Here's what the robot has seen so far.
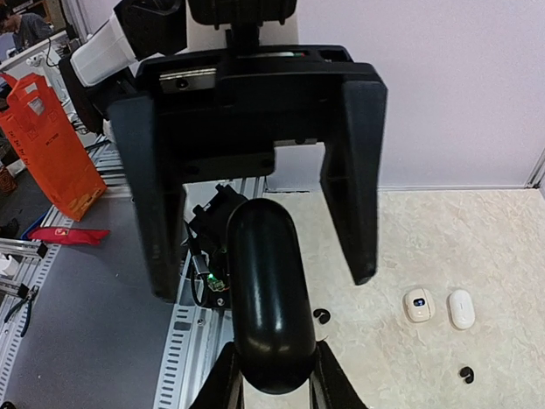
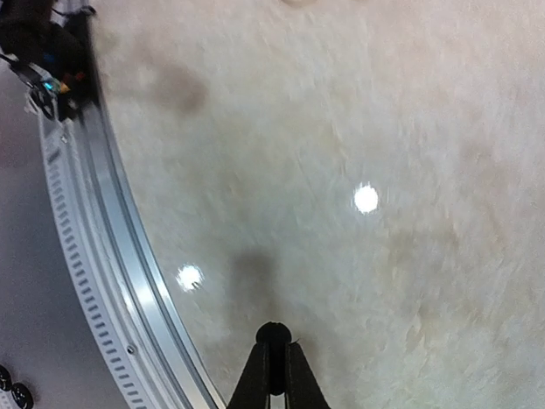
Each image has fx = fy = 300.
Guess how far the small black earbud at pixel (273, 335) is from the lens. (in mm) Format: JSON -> {"result_mm": 97}
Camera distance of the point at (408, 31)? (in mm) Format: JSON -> {"result_mm": 269}
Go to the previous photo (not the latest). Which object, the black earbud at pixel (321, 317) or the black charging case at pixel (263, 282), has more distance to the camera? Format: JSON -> {"result": "black earbud"}
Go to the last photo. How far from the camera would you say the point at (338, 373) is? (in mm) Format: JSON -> {"result_mm": 249}
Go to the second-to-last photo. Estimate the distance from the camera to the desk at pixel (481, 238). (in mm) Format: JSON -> {"result_mm": 485}
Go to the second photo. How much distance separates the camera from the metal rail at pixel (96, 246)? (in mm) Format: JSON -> {"result_mm": 300}
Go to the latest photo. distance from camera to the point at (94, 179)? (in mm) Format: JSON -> {"result_mm": 309}
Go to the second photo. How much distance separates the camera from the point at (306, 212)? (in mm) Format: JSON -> {"result_mm": 269}
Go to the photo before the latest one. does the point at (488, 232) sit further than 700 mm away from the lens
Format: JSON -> {"result": false}
